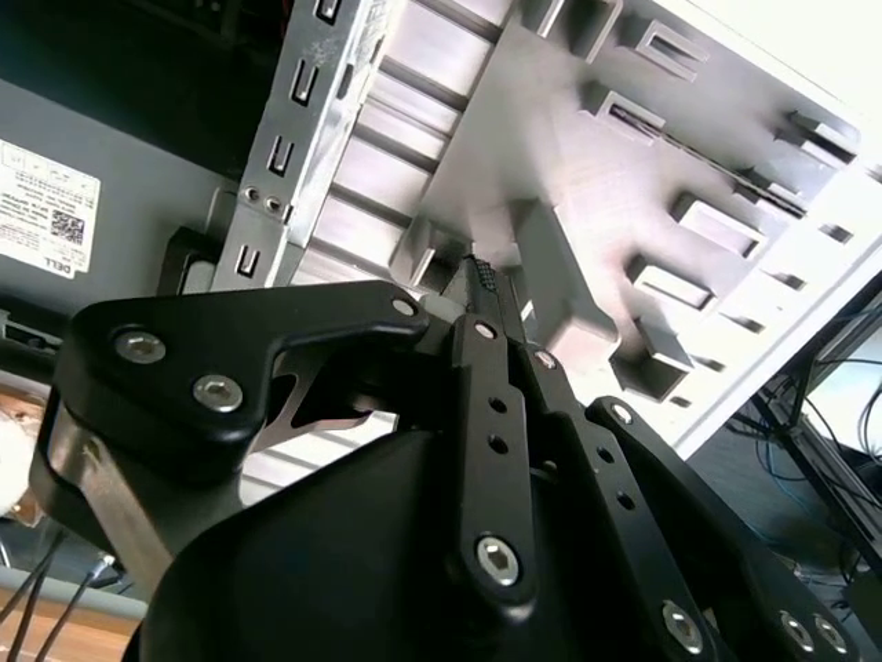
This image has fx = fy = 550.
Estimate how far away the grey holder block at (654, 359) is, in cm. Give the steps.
True size ≈ 4.8 cm
Edges: (635, 392), (671, 333)
Apparent size = √((671 - 635)² + (392 - 333)²) = 69 px
Distance from the camera = focal length · true size / apparent size = 550 · 4.8 / 69 = 38.3 cm
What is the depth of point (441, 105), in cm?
31.0
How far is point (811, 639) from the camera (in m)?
0.08
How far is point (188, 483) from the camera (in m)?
0.07
